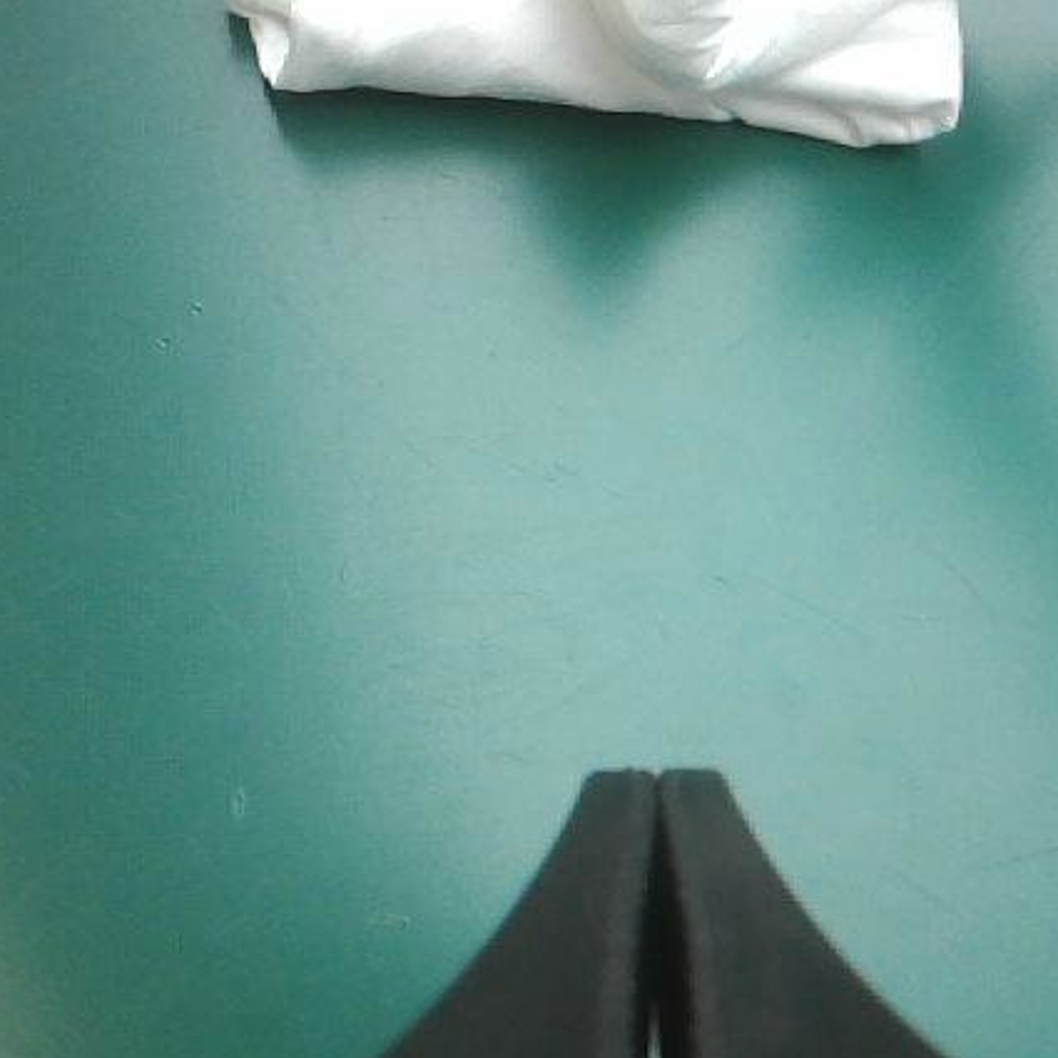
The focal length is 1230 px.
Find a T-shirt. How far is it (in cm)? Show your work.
Pixel: (611, 56)
Endpoints: (262, 72), (962, 72)
Span in the image = 962 - 262 = 700 px
Real span ≈ 21.6 cm
Distance = focal length · real span / span in the image = 1230 · 21.6 / 700 = 38.0 cm
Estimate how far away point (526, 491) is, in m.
0.357
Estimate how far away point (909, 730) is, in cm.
35.6
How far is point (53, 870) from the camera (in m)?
0.311
